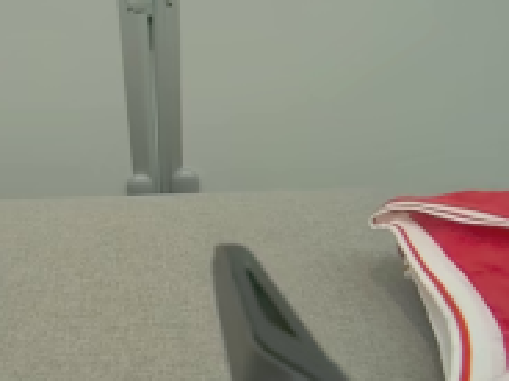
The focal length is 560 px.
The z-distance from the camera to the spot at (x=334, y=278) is 385 mm.
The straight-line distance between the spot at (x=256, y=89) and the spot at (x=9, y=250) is 474 mm.
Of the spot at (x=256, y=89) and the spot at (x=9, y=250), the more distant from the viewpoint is the spot at (x=256, y=89).
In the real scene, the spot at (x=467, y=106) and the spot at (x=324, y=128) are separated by 178 mm, point to point.
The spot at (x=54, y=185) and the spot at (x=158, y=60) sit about 240 mm from each other.
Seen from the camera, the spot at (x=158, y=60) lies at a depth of 750 mm.
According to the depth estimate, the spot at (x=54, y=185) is 799 mm from the camera.
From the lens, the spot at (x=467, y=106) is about 843 mm away.
